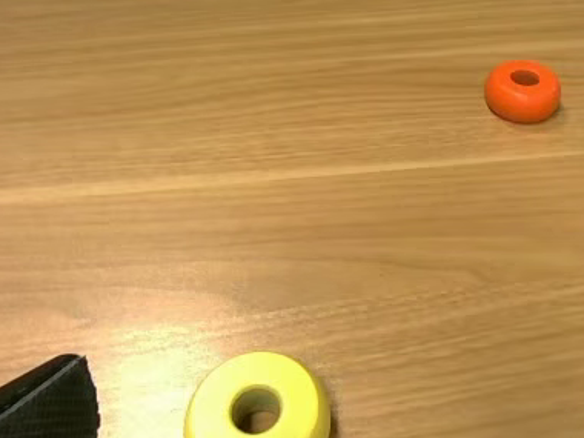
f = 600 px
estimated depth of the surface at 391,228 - 11.1 in
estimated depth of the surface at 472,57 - 14.9 in
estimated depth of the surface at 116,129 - 13.6 in
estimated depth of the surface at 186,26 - 16.7 in
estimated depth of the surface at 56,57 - 15.9 in
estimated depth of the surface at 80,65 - 15.6 in
